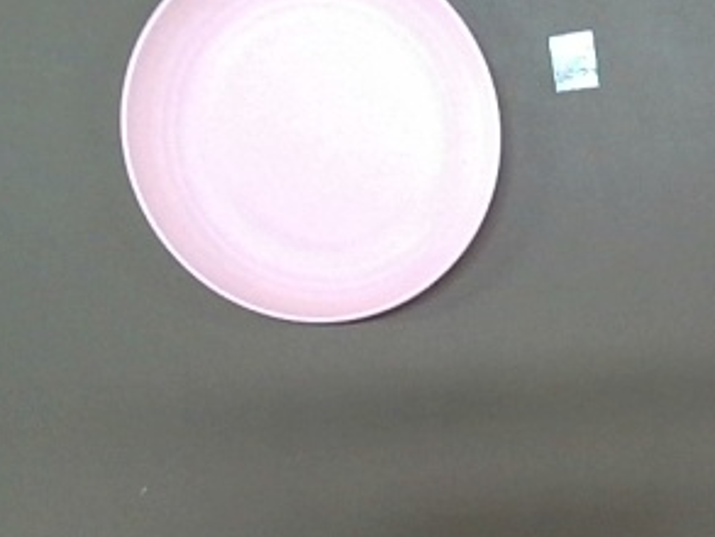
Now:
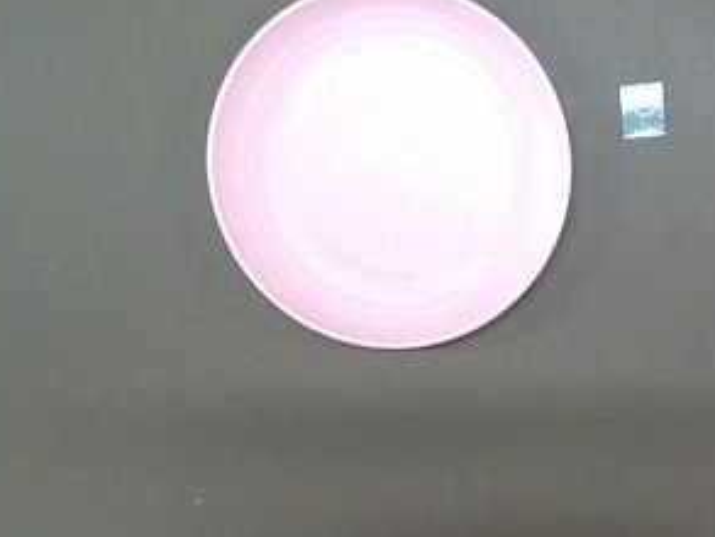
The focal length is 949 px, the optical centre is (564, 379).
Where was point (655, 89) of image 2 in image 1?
[585, 38]
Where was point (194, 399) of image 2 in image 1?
[129, 385]
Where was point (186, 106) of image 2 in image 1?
[99, 81]
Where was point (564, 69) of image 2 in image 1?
[490, 22]
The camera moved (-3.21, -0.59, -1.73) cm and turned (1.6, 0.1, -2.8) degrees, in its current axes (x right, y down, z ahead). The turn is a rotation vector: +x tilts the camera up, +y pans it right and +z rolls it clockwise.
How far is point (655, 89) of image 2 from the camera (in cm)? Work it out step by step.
Match in image 1: (585, 38)
Lens distortion: small
Without the rotation = (585, 38) rotated by (-1.6, -0.1, 2.8) degrees = (599, 69)
Shift in x = 599 - 655 = -56 px
Pixels from centre = 599 - 564 = 35 px
Depth = (focal length * move right - pixels from centre * move ahead) / shift = (949 * (-3.21) - 35 * (-1.73)) / (-56) = (-3046.29 - (-60.55)) / (-56) = -2985.74 / (-56) = 53.3 cm
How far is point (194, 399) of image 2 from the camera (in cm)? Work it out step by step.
Match in image 1: (129, 385)
Lens distortion: small
Without the rotation = (129, 385) rotated by (-1.6, -0.1, 2.8) degrees = (126, 390)
Shift in x = 126 - 194 = -68 px
Pixels from centre = 126 - 564 = -438 px
Depth = (focal length * move right - pixels from centre * move ahead) / shift = (949 * (-3.21) - (-438) * (-1.73)) / (-68) = (-3046.29 - 757.74) / (-68) = -3804.03 / (-68) = 55.9 cm
